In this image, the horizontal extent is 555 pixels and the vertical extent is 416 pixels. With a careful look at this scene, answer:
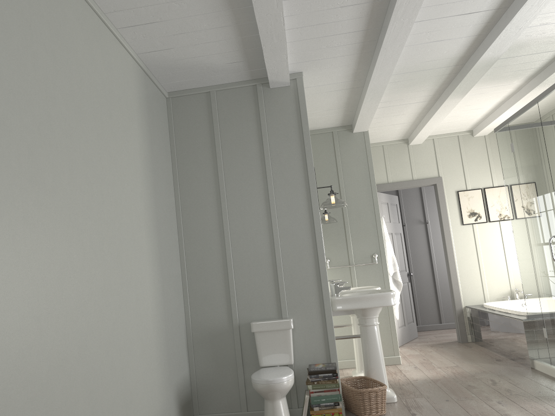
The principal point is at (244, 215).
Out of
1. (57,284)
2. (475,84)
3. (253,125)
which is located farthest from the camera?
(475,84)

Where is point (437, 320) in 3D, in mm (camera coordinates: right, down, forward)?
(3030, 1656, 7518)

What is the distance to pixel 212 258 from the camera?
155 inches

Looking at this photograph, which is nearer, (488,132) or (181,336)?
(181,336)

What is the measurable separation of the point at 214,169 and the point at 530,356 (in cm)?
347

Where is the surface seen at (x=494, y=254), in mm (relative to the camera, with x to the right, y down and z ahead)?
(3284, 516, 6279)

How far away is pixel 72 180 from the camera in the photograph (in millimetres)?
2241

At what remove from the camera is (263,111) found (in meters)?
4.01

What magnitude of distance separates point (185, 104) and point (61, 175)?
215cm

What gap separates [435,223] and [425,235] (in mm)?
253

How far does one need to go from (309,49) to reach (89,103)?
71.3 inches

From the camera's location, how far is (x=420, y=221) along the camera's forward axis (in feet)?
25.3

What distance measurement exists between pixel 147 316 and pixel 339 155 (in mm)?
3426

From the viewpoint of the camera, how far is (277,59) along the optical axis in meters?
3.50

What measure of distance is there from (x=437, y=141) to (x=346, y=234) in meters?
2.14

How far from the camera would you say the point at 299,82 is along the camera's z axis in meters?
4.00

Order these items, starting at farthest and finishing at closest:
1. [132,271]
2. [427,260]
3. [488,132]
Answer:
[427,260] > [488,132] > [132,271]

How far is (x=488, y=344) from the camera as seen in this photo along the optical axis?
5.59 metres

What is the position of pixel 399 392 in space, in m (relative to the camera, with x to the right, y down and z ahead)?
(1.36, 1.55, 4.18)

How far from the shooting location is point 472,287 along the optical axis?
6272 millimetres

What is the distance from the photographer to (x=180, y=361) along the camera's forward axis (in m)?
3.63

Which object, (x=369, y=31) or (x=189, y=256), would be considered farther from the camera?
(x=189, y=256)
